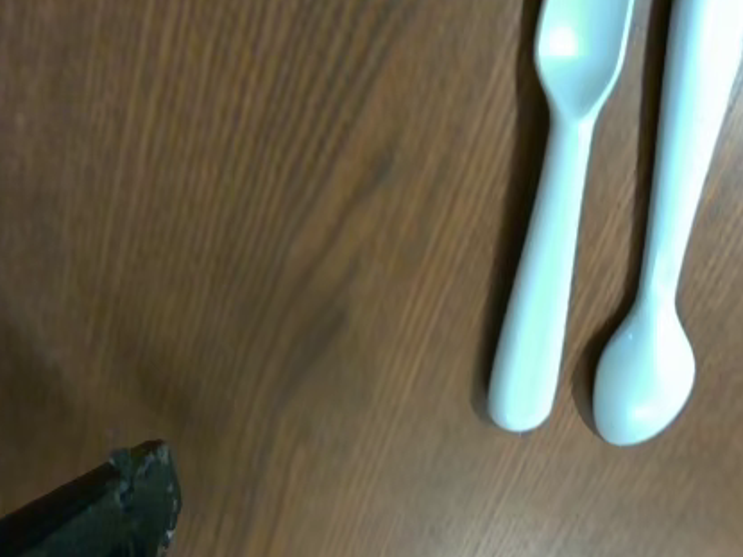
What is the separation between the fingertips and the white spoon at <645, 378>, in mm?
114

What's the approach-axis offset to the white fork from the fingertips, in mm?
97

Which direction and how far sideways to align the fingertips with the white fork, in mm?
33 right

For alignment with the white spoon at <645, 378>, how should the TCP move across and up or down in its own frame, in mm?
61 right, 43 down

